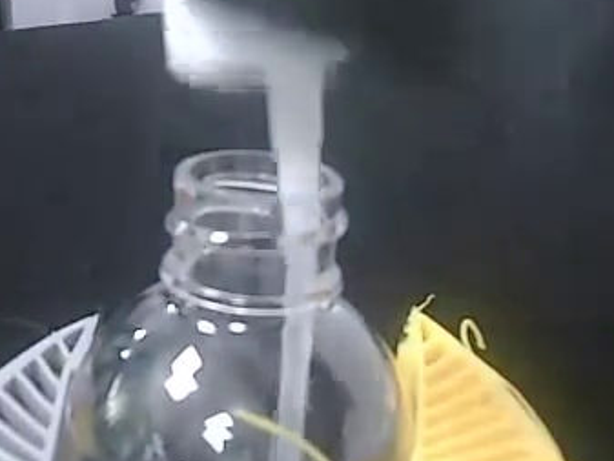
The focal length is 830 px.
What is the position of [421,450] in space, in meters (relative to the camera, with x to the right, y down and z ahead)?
(0.014, 0.027, 0.103)

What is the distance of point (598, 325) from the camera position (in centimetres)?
33.2

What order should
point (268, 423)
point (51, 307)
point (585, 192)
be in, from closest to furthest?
point (268, 423), point (51, 307), point (585, 192)

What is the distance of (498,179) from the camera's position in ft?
1.36

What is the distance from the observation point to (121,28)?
0.52 meters

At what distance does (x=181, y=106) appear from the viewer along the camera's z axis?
1.440 ft

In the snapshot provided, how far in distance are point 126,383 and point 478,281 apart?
10.14 inches

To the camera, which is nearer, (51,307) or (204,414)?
(204,414)

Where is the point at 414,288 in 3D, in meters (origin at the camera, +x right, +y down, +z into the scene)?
(0.043, 0.023, 0.336)

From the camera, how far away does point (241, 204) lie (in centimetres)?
9.9

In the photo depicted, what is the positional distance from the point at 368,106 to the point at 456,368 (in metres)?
0.36

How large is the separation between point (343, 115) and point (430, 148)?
0.05m

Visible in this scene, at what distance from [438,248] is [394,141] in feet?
0.30

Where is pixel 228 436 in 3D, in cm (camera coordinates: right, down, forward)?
(-0.9, 2.4, 9.7)

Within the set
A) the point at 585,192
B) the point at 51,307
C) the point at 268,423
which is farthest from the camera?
the point at 585,192

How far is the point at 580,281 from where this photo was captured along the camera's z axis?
354 millimetres

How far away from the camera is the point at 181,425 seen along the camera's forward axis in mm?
99

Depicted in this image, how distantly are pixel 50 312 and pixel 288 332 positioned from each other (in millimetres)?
217

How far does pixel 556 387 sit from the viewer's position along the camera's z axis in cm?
30.1

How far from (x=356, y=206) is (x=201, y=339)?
27.9 cm

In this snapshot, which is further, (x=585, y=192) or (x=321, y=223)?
(x=585, y=192)

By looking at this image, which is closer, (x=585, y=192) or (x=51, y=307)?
(x=51, y=307)

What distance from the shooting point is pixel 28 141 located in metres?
0.39
